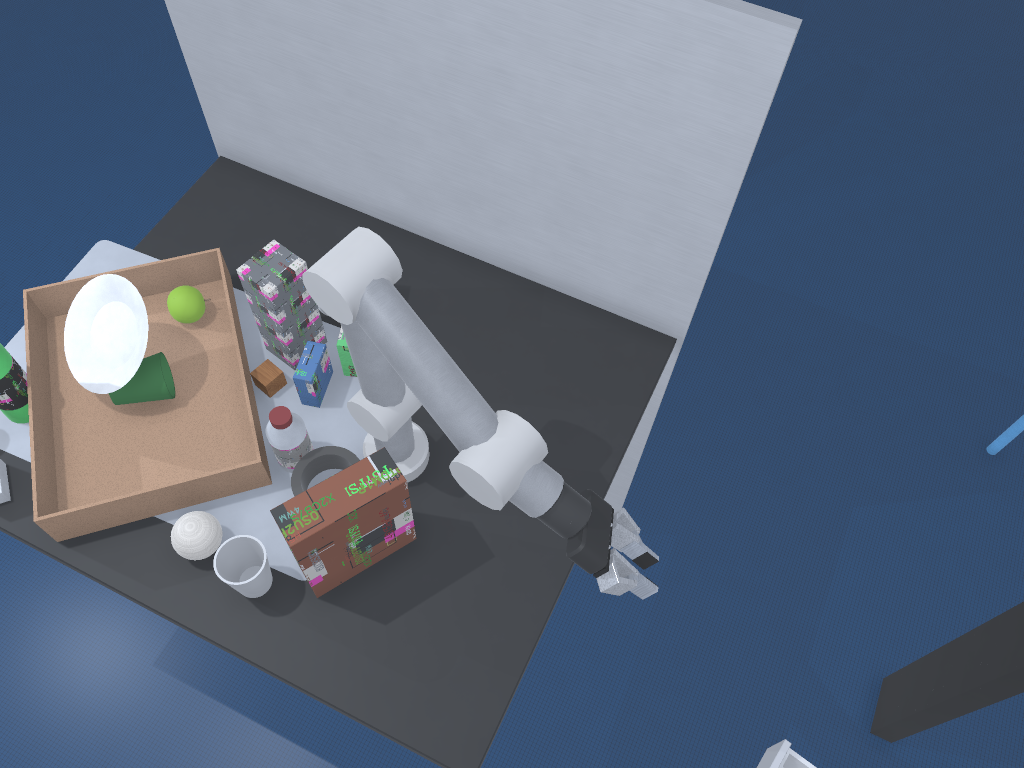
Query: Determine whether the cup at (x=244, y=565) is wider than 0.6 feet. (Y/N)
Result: N.
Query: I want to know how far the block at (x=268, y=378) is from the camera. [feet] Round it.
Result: Approximately 4 feet.
